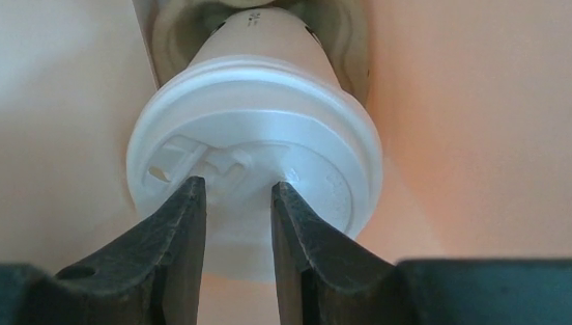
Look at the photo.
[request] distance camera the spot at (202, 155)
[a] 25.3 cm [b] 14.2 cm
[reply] b
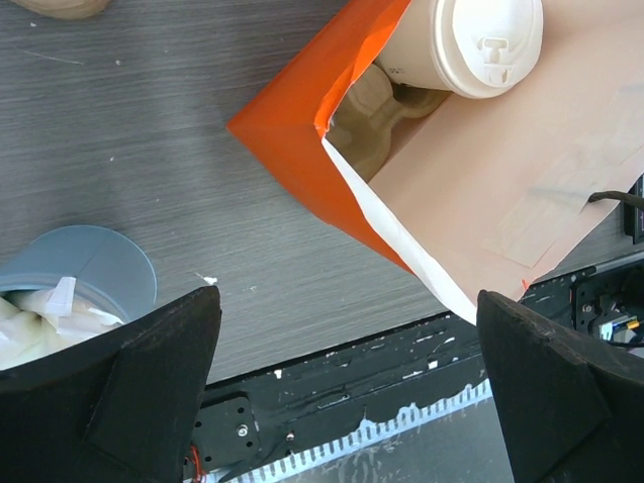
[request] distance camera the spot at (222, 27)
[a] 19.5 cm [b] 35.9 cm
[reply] b
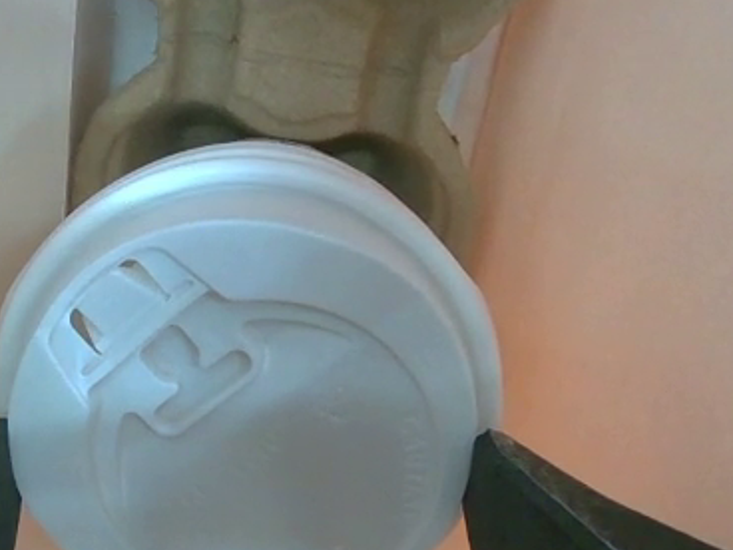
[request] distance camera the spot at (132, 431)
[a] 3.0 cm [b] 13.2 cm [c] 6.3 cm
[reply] b
